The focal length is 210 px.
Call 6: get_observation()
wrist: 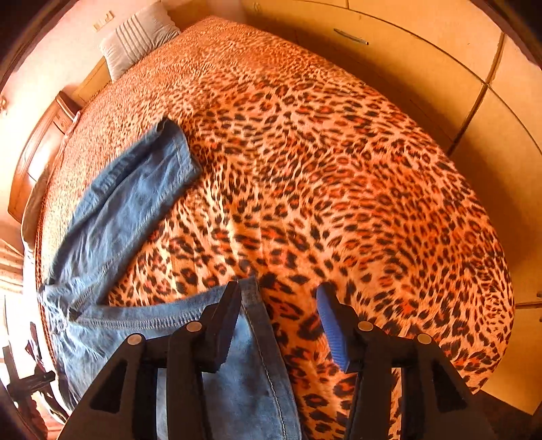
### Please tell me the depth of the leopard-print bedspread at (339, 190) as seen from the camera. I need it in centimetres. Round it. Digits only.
17

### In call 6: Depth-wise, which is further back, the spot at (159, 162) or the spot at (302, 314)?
spot at (159, 162)

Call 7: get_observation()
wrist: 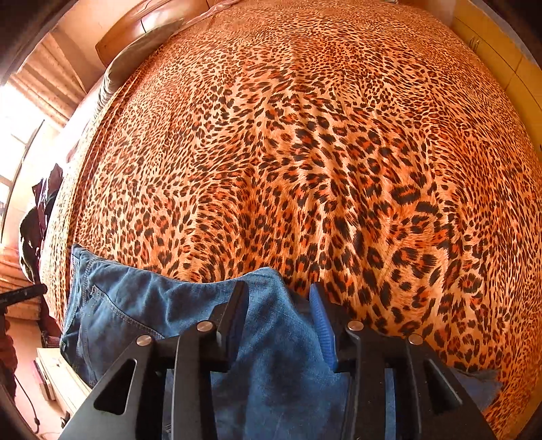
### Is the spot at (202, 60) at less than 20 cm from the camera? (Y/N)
N

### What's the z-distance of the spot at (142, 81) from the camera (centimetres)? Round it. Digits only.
45

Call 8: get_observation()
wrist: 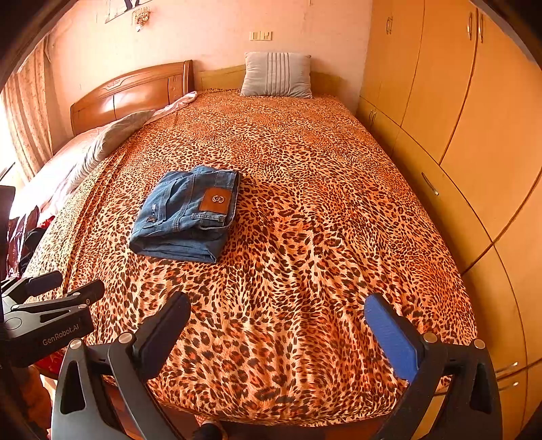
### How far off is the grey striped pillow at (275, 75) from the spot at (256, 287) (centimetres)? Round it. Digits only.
154

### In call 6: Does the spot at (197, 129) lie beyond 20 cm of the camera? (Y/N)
Y

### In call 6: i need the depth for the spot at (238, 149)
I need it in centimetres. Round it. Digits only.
21

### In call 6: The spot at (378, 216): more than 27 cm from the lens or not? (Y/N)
N

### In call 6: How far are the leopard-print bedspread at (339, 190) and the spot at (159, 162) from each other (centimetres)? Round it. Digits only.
22

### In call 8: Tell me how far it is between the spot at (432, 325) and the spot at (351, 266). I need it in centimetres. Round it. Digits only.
21

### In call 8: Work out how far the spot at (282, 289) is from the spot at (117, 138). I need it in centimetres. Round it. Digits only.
99

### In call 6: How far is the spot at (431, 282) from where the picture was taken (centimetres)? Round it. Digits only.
13

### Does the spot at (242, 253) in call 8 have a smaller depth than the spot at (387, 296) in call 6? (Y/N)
N

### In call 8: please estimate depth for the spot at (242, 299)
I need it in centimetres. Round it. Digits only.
33

